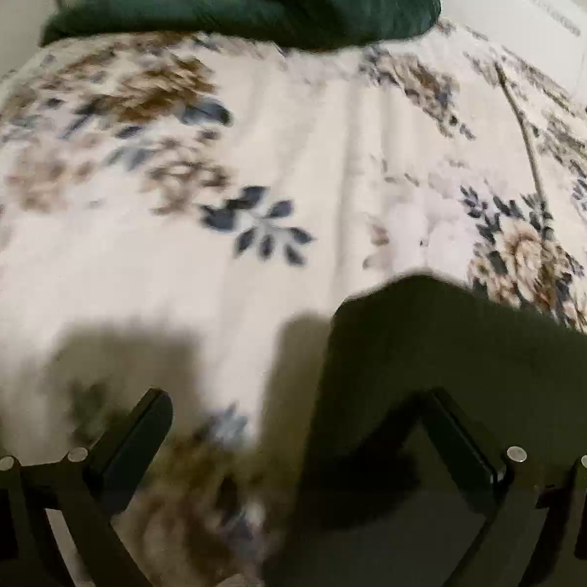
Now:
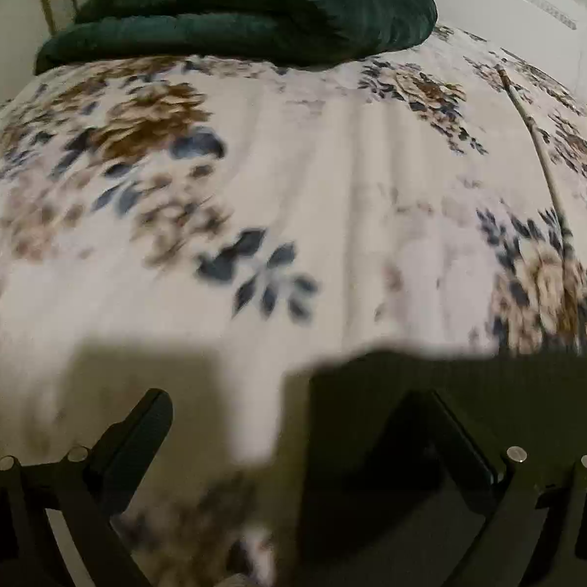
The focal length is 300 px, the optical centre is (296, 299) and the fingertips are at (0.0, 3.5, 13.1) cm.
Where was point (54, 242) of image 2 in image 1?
[63, 195]
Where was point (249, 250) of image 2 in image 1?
[251, 204]
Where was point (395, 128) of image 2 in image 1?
[389, 109]
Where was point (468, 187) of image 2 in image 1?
[454, 166]
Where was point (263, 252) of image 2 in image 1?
[263, 206]
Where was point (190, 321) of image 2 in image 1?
[193, 262]
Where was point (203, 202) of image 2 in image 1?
[209, 162]
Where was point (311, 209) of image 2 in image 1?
[308, 173]
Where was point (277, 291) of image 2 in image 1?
[275, 239]
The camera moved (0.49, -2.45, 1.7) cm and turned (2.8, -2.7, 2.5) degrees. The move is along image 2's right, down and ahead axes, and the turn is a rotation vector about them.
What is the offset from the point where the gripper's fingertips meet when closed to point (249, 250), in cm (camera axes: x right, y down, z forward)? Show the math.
Match in image 1: (251, 204)
Lens distortion: too large to triangulate
Depth by eye ~ 18.7 cm
Right of the camera = (x - centre x) * depth / focal length = (249 - 296) * 18.7 / 300 = -2.9 cm
Down from the camera = (y - centre y) * depth / focal length = (250 - 299) * 18.7 / 300 = -3.1 cm
Offset = (right, down, depth) - fingertips = (-2.9, -3.1, 18.7) - (0.0, 3.5, 13.1) = (-2.9, -6.6, 5.6) cm
Between the fingers? no
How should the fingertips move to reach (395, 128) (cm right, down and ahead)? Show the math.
Match in image 1: (389, 109)
Lens distortion: too large to triangulate
Depth by eye ~ 25.0 cm
Right of the camera ~ 9.8 cm
Down from the camera ~ -16.9 cm
Offset = (right, down, depth) - fingertips = (9.8, -16.9, 25.0) - (0.0, 3.5, 13.1) = (9.8, -20.4, 11.9) cm
Between the fingers? no
